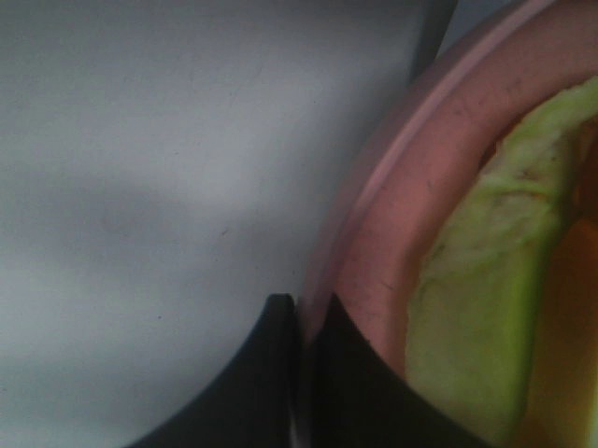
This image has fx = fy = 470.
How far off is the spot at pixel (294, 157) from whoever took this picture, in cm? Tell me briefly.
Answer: The range from the camera to the spot at pixel (294, 157) is 20 centimetres.
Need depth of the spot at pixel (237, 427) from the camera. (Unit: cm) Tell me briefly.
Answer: The spot at pixel (237, 427) has a depth from the camera of 6 centimetres.
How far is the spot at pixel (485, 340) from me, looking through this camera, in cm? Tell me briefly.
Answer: The camera sees the spot at pixel (485, 340) at a depth of 13 centimetres.
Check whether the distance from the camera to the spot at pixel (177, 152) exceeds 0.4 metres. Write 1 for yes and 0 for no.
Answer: 0
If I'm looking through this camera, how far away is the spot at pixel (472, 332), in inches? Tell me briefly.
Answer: The distance between the lens and the spot at pixel (472, 332) is 5 inches.
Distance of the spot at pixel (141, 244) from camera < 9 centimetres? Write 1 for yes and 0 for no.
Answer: 0
